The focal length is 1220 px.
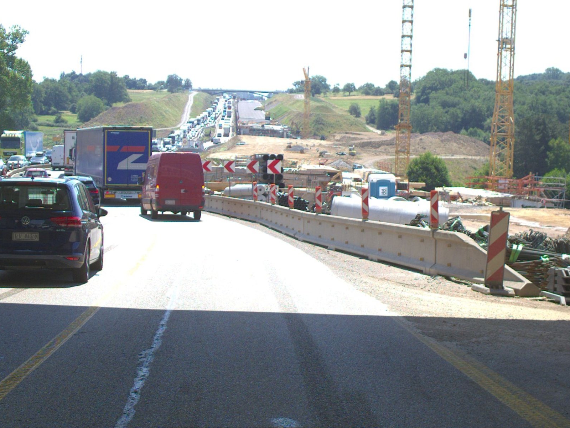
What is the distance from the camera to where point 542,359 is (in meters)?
11.3

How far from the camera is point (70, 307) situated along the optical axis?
15.3 m

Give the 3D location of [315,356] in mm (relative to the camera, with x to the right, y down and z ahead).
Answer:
(286, 1304, 11296)

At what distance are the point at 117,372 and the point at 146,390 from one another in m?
0.74

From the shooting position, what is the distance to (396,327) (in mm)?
13670

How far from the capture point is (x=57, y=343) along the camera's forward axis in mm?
11893

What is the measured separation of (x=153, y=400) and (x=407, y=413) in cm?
187

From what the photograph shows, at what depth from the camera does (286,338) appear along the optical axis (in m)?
12.6

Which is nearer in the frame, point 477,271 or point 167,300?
point 167,300

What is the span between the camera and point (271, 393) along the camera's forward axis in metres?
9.15

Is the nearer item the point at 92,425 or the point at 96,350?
the point at 92,425

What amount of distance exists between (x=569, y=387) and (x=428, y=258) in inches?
506

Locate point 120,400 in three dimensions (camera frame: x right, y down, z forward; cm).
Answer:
(-119, 135, 884)

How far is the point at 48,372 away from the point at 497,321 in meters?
6.25

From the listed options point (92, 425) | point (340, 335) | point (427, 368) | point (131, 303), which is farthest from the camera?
point (131, 303)

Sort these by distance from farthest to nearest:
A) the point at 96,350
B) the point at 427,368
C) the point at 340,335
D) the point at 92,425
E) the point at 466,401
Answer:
1. the point at 340,335
2. the point at 96,350
3. the point at 427,368
4. the point at 466,401
5. the point at 92,425

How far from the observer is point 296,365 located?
417 inches

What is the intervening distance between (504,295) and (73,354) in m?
8.27

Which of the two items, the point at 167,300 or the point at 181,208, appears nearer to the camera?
the point at 167,300

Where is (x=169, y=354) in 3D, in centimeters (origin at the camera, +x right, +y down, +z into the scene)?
(-106, 128, 1123)

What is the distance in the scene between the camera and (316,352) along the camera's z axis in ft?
37.6

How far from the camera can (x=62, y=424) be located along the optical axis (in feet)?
25.9

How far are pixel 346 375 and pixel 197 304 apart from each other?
250 inches
